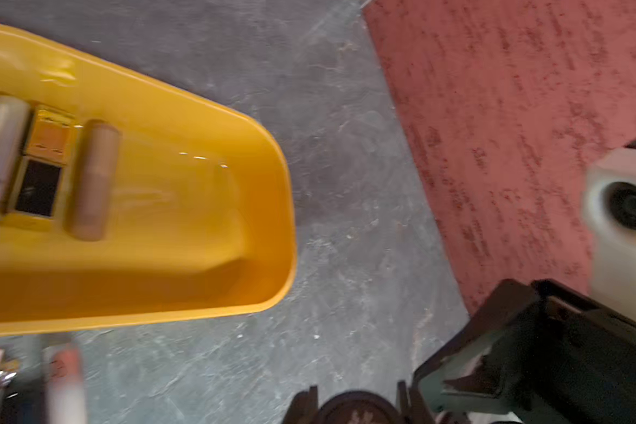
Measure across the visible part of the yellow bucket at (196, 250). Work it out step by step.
True size: about 16.4 cm
Opposite edges: (68, 47), (68, 329)
Size in the image = 329 - 47 = 282 px
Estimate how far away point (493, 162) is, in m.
0.72
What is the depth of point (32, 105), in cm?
25.5
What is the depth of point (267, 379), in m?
0.34
